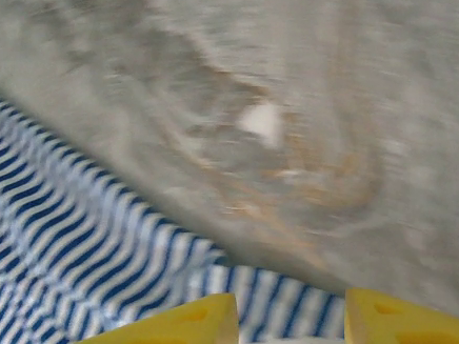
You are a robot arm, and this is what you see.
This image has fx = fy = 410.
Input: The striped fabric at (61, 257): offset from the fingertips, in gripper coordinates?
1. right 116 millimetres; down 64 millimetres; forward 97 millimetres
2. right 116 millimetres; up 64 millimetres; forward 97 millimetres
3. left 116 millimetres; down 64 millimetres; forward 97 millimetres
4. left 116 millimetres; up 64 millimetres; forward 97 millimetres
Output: 3.
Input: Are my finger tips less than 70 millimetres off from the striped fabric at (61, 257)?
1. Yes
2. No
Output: 2.
